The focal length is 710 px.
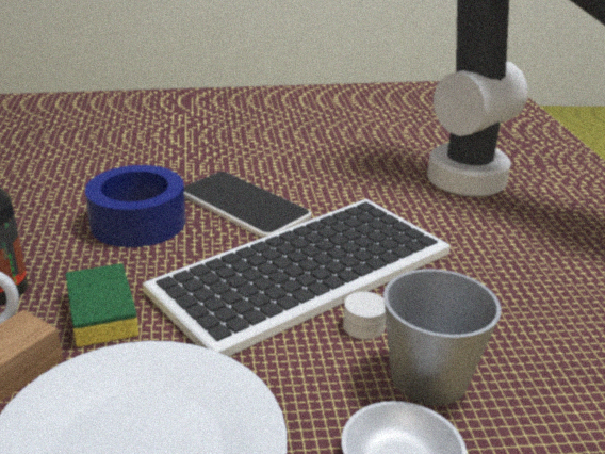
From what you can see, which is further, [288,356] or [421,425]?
[288,356]

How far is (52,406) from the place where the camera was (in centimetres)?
54.5

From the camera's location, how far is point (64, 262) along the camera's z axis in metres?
0.739

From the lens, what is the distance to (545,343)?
654mm

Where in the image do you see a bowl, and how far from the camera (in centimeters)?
(404, 450), 53.2 centimeters

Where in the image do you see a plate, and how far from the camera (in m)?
[137, 431], 0.536 m

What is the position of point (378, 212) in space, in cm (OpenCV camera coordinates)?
(8.7, -1.6, 82.1)

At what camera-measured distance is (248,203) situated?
850 millimetres

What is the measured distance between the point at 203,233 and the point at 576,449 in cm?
43.7

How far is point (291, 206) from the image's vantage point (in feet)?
2.776

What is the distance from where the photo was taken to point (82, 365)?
58.1cm

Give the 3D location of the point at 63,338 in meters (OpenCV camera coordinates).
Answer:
(-0.218, 0.101, 0.633)

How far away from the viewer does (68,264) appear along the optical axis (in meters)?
0.736

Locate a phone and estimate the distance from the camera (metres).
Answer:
(246, 204), 0.847 metres

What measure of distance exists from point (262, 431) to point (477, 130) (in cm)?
48.6

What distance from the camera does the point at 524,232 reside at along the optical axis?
82.5cm

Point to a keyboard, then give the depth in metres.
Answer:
(291, 276), 0.705 metres

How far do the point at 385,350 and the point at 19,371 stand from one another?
31.3 cm

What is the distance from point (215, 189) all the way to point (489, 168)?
33.8 cm
